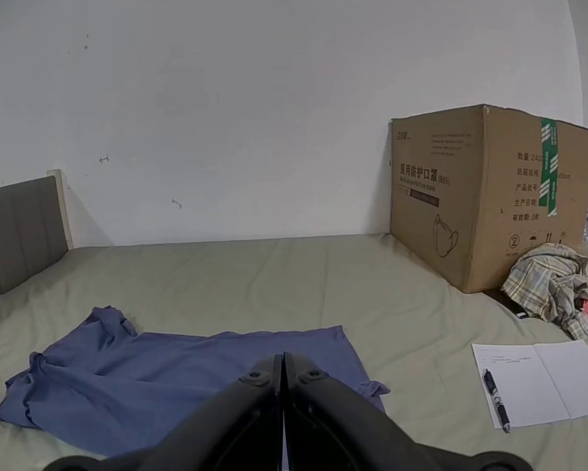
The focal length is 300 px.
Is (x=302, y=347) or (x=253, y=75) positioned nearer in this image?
(x=302, y=347)

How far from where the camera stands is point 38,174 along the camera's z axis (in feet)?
3.597

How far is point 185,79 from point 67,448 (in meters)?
1.226

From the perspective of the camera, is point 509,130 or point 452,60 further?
point 452,60

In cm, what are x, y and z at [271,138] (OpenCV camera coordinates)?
(-8.7, -38.7, 114.9)

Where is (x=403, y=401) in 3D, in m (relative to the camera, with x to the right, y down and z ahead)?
(0.170, 0.258, 0.400)

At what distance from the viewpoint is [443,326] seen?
0.581 metres

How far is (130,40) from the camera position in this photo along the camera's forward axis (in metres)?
0.970

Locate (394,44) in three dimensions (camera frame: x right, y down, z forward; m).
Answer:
(0.427, -0.800, 1.046)

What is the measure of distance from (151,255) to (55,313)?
0.478 metres

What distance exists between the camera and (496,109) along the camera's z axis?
58.1 centimetres

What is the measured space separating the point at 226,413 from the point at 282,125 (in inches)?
46.23

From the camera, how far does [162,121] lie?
1093mm

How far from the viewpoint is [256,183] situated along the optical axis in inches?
47.23

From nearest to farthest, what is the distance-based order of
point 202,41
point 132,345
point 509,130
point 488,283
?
1. point 132,345
2. point 509,130
3. point 488,283
4. point 202,41

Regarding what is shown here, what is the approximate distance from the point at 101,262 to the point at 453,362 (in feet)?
3.823

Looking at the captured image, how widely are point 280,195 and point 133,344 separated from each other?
839 millimetres

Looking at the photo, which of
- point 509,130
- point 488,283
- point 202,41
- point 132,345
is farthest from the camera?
point 202,41

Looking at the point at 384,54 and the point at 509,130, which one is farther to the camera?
the point at 384,54

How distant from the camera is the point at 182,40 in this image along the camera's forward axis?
3.272ft

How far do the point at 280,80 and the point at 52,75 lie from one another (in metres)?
1.101

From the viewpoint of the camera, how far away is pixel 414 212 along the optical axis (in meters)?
1.035

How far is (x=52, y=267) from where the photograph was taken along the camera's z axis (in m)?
0.933
